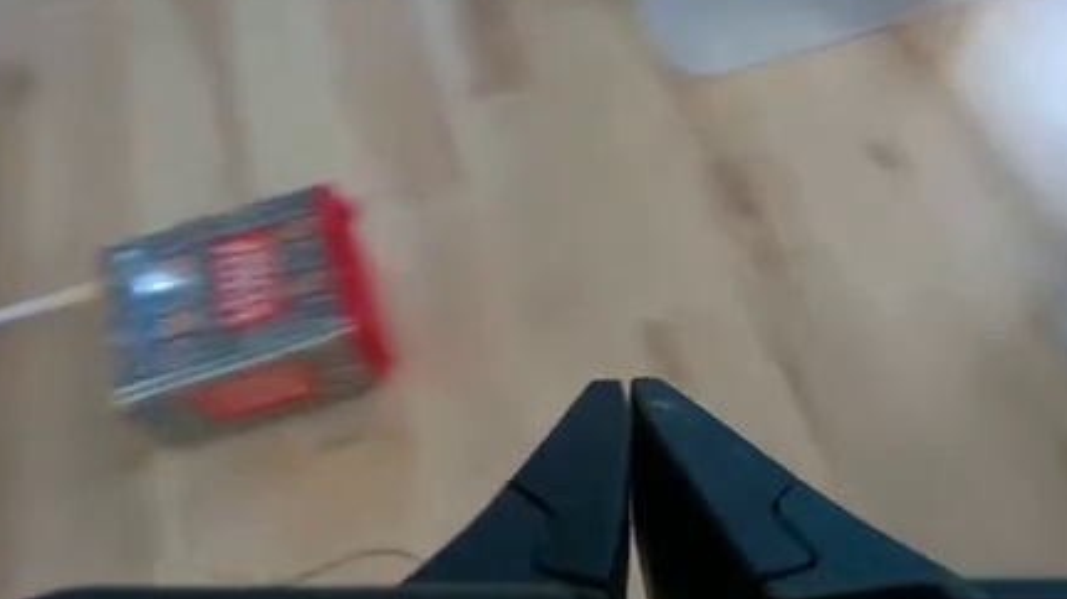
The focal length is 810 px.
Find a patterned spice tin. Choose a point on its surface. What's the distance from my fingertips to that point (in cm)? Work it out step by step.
Where the fingertips would meet: pixel (641, 424), depth: about 10.9 cm
Patterned spice tin: pixel (241, 305), depth: about 25.9 cm
Forward = object depth - fingertip depth = 25.9 - 10.9 = 15.0 cm
Right of the fingertips: about -11.4 cm
Down from the fingertips: about -1.3 cm
Distance = sqrt(forward^2 + right^2 + down^2) = sqrt(15.0^2 + (-11.4)^2 + (-1.3)^2) = 18.9 cm
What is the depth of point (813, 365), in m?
0.292
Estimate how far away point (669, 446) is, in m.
0.083
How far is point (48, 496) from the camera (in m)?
0.273
